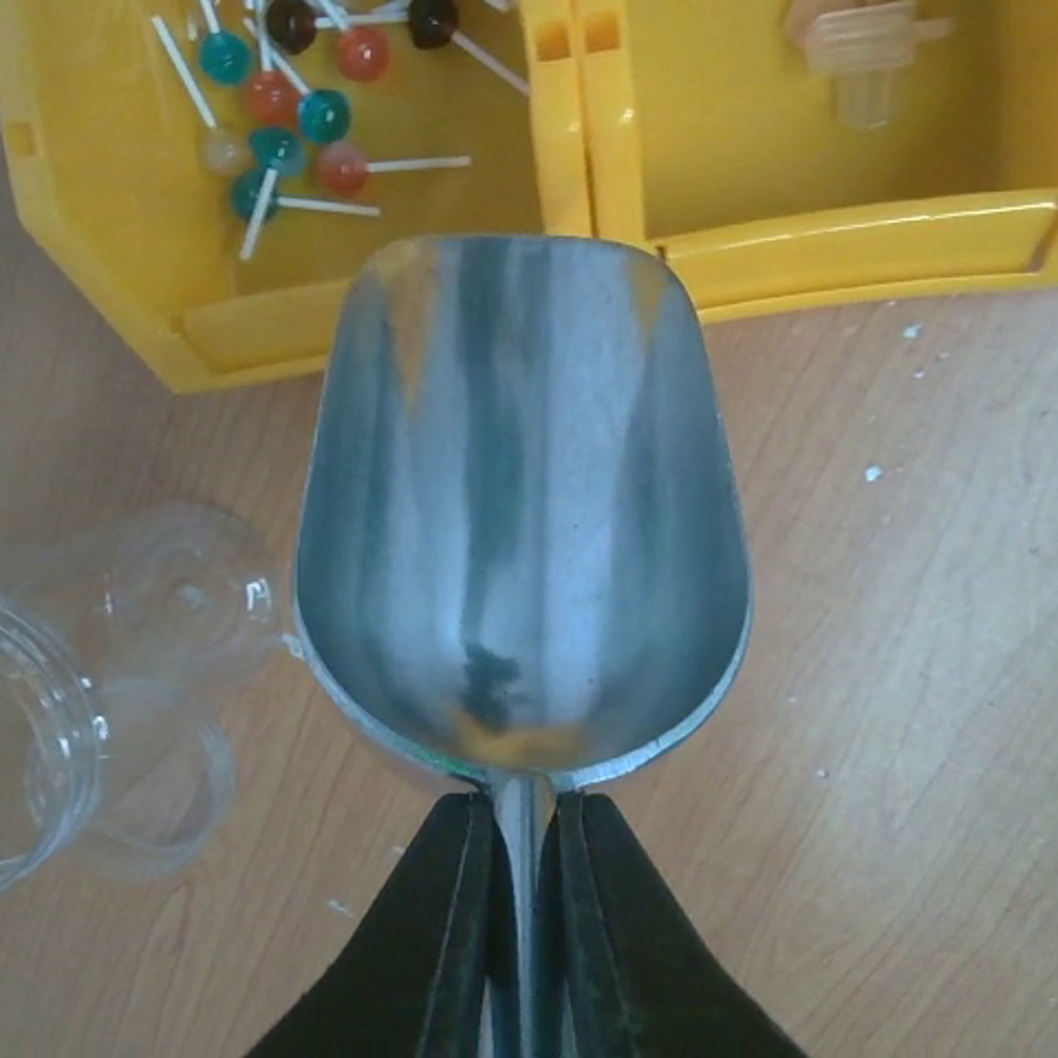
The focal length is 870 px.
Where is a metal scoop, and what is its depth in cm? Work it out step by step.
Location: (521, 578)
Edge pixels: (298, 622), (748, 622)
Apparent span = 748 − 298 = 450 px
Actual span ≈ 6.2 cm
Distance = focal length × actual span / apparent span = 870 × 6.2 / 450 = 12.0 cm
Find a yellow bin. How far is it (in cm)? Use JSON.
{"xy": [1054, 144], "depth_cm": 20.3}
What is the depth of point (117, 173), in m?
0.204
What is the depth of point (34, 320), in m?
0.268
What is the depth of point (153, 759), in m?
0.293
